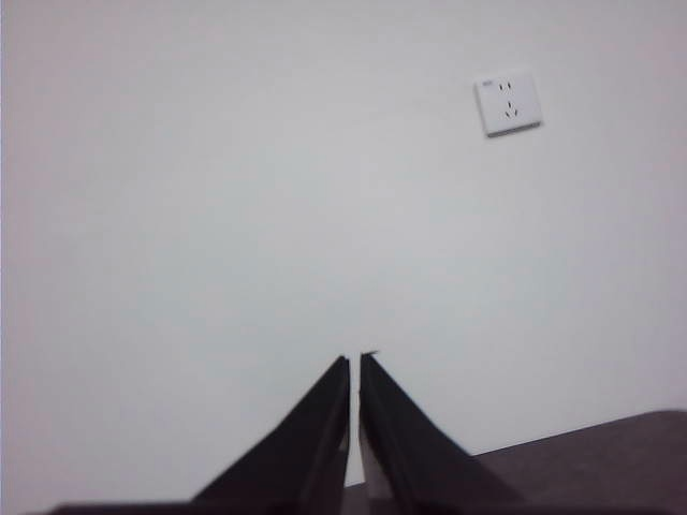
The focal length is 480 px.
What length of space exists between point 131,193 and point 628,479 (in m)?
0.795

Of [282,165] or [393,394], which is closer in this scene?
[393,394]

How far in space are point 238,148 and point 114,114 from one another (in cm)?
21.0

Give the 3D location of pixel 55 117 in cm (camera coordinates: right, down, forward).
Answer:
(-48.1, -22.5, 78.8)

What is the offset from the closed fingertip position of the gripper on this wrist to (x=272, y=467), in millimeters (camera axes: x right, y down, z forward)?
(-13, 3, -48)

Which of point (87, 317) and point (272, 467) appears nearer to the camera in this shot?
point (272, 467)

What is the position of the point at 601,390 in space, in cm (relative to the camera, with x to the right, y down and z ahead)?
(37.8, 20.3, 73.7)

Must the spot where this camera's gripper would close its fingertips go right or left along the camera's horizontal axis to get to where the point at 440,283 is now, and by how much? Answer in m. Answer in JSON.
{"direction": "right", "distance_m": 0.137}

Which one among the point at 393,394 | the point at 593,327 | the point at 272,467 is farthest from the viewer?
the point at 593,327

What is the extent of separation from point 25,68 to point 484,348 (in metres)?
0.868

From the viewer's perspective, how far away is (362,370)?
0.361 feet

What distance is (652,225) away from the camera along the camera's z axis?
2.468 ft

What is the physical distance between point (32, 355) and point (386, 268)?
0.574m

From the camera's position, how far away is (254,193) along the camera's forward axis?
0.773m

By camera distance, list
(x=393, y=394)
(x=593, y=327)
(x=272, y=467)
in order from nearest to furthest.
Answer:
(x=272, y=467) → (x=393, y=394) → (x=593, y=327)

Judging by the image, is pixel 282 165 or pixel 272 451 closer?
pixel 272 451

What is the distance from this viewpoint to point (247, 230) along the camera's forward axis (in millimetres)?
770

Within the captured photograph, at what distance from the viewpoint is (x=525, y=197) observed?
76.1 centimetres

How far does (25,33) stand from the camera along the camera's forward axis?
2.614ft

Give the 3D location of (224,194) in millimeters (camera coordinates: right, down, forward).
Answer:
(-203, -98, 775)

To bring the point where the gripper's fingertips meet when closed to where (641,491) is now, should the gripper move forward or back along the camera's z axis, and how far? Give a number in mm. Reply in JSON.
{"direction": "forward", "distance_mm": 411}

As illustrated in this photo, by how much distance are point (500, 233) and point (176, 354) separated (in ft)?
1.779

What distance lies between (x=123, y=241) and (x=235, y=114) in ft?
0.889

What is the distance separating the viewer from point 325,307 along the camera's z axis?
759mm

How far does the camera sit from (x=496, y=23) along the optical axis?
784mm

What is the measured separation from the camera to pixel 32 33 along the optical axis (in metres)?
0.797

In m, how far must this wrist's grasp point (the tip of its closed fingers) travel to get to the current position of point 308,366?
0.651
